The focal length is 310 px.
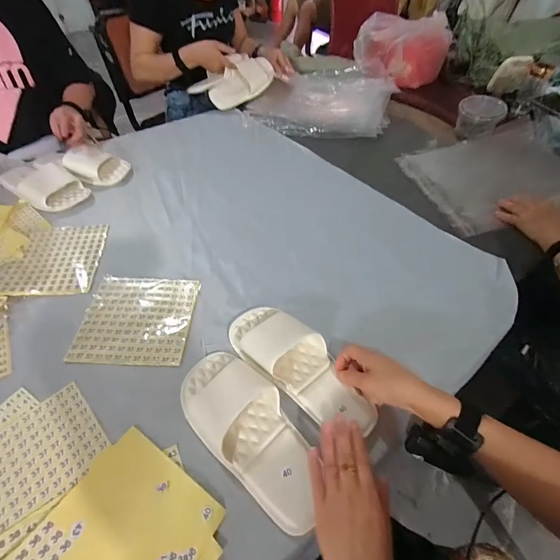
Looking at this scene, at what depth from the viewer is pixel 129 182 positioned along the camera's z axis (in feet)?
2.42

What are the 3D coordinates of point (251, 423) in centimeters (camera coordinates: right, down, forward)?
(-3.6, 18.3, 39.9)

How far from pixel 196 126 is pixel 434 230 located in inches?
27.97

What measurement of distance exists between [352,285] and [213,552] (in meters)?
0.41

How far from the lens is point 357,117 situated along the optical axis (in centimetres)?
92.6

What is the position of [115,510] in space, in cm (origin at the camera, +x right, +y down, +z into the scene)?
(-18.3, 25.6, 34.9)

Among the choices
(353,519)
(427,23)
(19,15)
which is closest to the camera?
(353,519)

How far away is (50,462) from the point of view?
380 mm

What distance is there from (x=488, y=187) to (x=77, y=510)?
94.8 cm

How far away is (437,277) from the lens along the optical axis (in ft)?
1.77

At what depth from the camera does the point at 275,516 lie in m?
0.34

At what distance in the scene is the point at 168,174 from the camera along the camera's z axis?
2.523ft

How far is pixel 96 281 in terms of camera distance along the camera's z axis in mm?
552

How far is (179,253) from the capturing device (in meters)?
0.60

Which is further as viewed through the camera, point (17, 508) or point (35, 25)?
point (35, 25)

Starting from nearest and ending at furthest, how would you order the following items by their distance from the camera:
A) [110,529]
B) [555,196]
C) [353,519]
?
[353,519] < [110,529] < [555,196]

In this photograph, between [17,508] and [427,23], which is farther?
[427,23]

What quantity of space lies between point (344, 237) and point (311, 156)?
34.3cm

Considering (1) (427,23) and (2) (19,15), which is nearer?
(2) (19,15)

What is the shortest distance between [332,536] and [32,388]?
42.7cm

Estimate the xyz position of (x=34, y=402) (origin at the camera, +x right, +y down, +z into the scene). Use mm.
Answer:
(-330, 165, 421)

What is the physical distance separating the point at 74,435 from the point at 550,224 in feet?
2.87

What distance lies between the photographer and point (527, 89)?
985 mm
